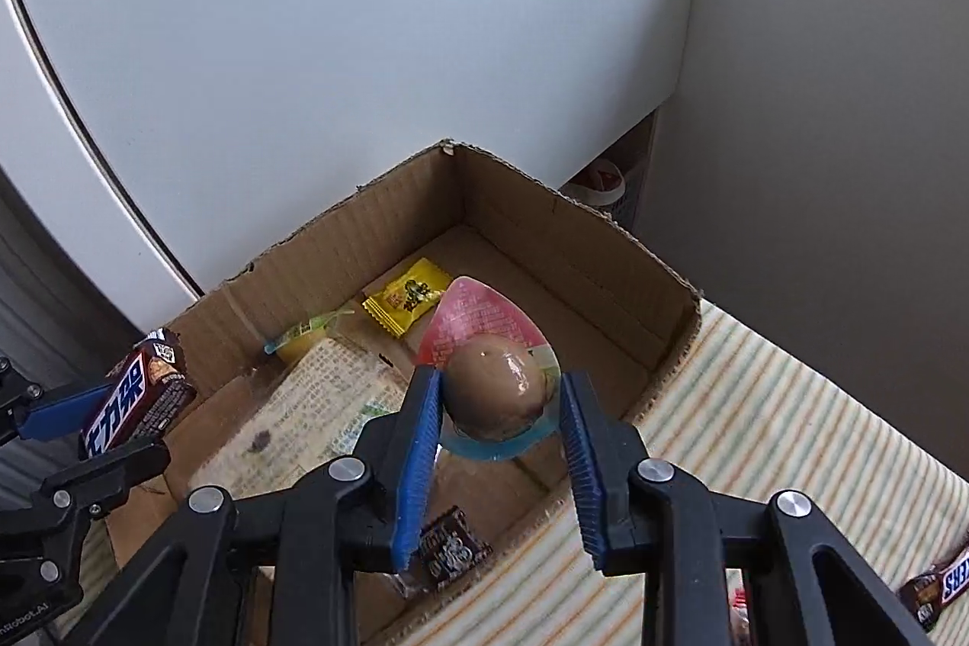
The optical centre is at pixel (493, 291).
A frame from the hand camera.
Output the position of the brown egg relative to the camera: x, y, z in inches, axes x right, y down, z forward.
0.0, 1.1, 4.4
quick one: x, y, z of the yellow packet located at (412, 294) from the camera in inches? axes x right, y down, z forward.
-1.8, 0.7, 9.7
